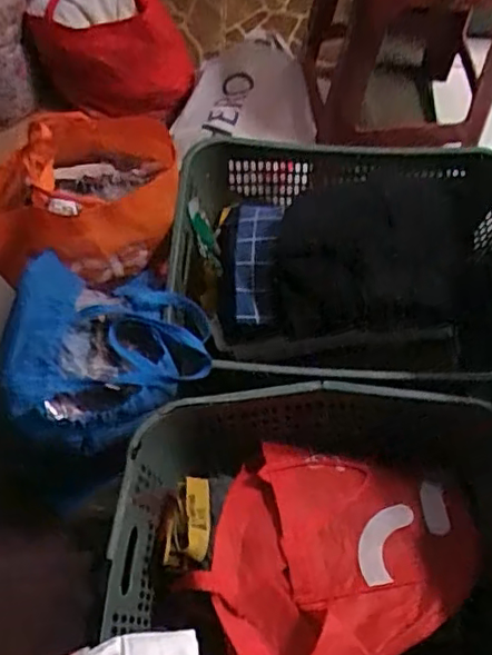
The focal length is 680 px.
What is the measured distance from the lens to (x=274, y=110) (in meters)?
1.559

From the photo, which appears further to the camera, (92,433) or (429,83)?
(429,83)

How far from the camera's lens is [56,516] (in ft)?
4.178

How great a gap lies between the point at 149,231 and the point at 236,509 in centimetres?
45.4

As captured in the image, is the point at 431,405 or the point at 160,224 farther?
the point at 160,224

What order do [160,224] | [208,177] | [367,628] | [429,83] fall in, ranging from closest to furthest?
1. [367,628]
2. [160,224]
3. [208,177]
4. [429,83]

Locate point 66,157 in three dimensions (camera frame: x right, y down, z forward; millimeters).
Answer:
(-294, -271, 1183)

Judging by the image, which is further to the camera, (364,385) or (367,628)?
(364,385)

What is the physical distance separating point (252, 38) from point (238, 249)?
3.168 ft

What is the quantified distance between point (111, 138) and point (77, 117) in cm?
6.8

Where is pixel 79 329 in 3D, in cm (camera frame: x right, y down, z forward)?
(-24.6, 0.8, 102.8)

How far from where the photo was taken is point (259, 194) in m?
1.302

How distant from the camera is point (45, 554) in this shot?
1286 millimetres

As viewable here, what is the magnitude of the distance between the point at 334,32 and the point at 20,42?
0.709 meters

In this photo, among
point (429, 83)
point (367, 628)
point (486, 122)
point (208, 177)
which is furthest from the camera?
point (429, 83)

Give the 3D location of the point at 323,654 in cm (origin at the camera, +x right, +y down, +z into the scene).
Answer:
(10.0, 42.2, 82.8)

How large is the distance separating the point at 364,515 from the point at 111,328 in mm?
469

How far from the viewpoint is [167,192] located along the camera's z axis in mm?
1087

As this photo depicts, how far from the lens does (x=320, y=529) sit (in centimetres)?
97.1

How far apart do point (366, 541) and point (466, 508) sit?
155 mm

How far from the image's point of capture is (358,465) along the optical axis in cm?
102.6

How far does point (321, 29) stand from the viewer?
177.6cm

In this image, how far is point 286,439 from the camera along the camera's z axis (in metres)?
1.036
